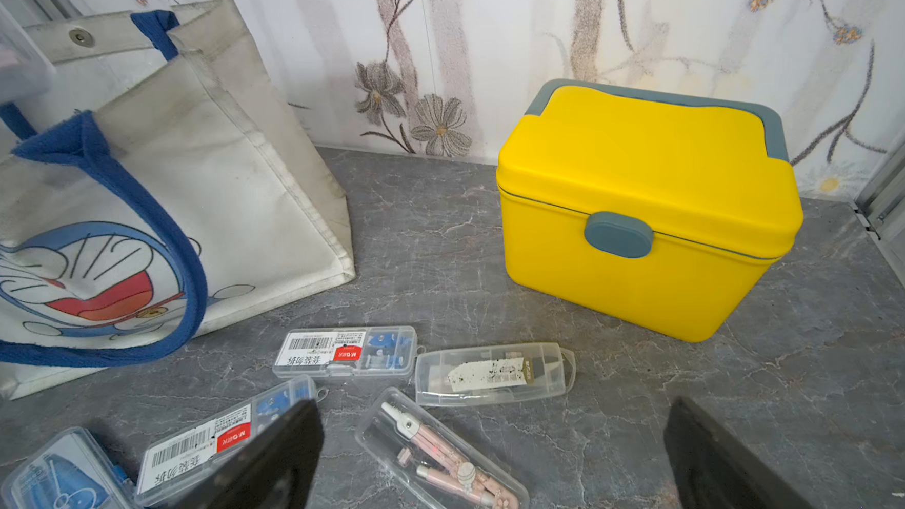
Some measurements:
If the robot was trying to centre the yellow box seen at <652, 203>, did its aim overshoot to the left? yes
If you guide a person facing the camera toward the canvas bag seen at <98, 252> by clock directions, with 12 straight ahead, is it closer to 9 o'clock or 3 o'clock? 3 o'clock
